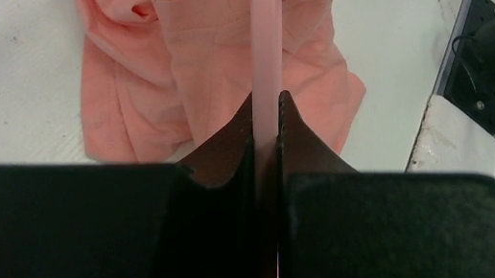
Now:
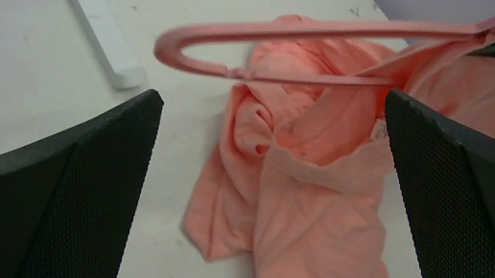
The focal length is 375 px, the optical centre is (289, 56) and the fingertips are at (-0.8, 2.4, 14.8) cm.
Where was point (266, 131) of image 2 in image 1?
out of view
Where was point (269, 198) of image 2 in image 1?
[189, 70]
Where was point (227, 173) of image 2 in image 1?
[117, 61]
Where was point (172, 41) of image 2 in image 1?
out of view
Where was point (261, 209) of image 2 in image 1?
[182, 87]
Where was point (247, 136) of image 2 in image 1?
[116, 0]
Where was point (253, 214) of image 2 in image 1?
[174, 96]
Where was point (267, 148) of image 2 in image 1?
[150, 4]
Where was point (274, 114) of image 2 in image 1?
out of view
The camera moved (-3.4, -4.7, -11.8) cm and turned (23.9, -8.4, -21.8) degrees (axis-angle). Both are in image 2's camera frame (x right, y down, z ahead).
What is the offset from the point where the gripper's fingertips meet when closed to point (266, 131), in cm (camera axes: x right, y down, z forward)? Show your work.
In image 1: out of view, so can't triangulate
Estimated depth ≈ 38.1 cm
Right of the camera = (x − centre x) × depth / focal length = (266 − 289) × 38.1 / 375 = -2.3 cm
Down from the camera = (y − centre y) × depth / focal length = (131 − 56) × 38.1 / 375 = 7.6 cm
From the fingertips = (right, down, depth) − fingertips = (-2.3, 7.6, 38.1) − (-0.8, 2.4, 14.8) = (-1.5, 5.2, 23.3) cm
Would closing now pinch that exact spot? no
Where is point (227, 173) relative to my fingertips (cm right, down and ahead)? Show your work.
In image 1: (117, 61)
Lens distortion: small
With the camera's turn undone = (117, 61) rotated by (-23.9, 8.4, 21.8) degrees = (152, 162)
Disparity in x = 152 − 227 = -75 px
Pixels from centre = 152 − 289 = -137 px
Depth = (focal length × move right − pixels from centre × move ahead) / disparity = (375 × (-3.4) − (-137) × (-11.8)) / (-75) = (-1275 − 1616.6) / (-75) = -2891.6 / (-75) = 38.6 cm
Right of the camera = (x − centre x) × depth / focal length = (227 − 289) × 38.6 / 375 = -6.4 cm
Down from the camera = (y − centre y) × depth / focal length = (173 − 56) × 38.6 / 375 = 12.0 cm
From the fingertips = (right, down, depth) − fingertips = (-6.4, 12.0, 38.6) − (-0.8, 2.4, 14.8) = (-5.6, 9.6, 23.8) cm
Would closing now pinch that exact spot? no
